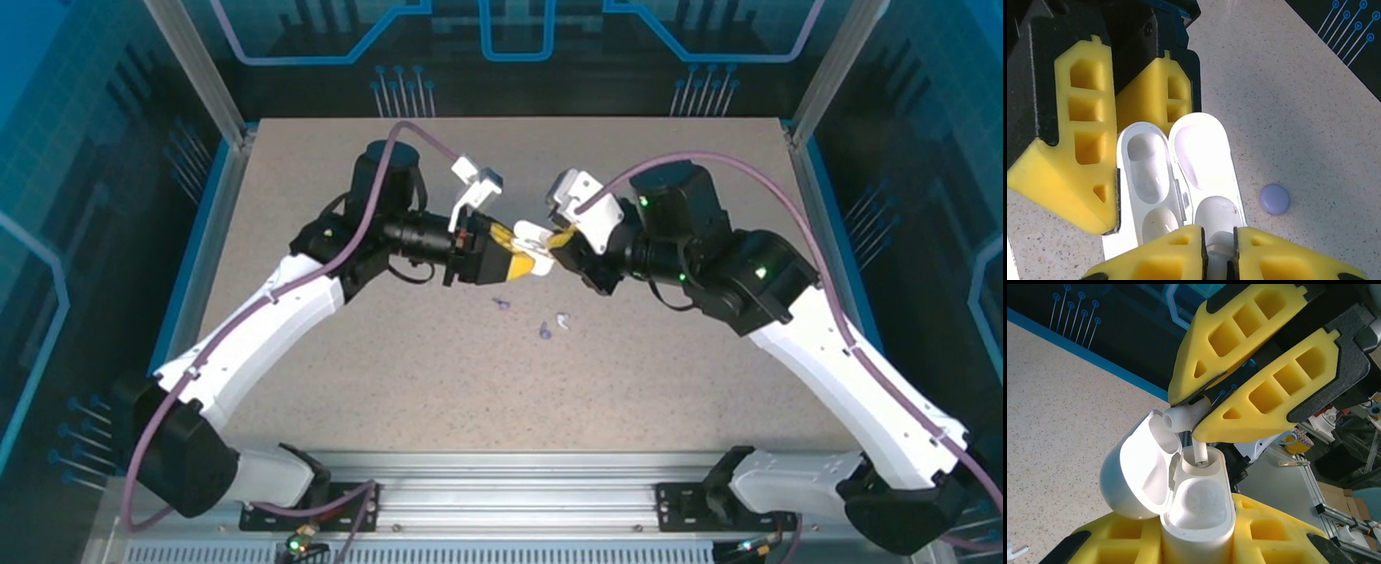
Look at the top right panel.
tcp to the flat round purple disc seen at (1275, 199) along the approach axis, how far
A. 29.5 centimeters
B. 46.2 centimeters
A
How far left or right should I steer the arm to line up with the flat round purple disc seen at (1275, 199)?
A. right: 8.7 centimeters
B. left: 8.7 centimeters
A
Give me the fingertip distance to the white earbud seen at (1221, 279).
1.3 centimeters.
